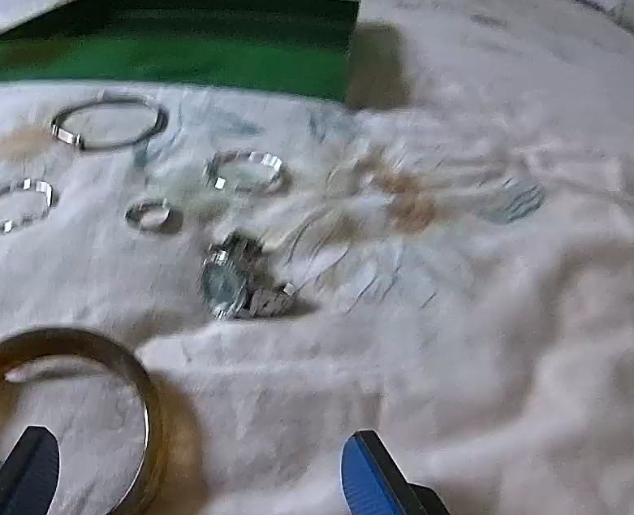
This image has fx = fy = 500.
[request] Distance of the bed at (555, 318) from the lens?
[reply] 18.7 centimetres
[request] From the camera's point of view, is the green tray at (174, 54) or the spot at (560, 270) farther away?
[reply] the green tray at (174, 54)
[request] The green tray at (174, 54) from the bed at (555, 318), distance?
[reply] 27.2 centimetres
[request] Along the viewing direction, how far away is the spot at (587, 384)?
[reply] 16.5 centimetres
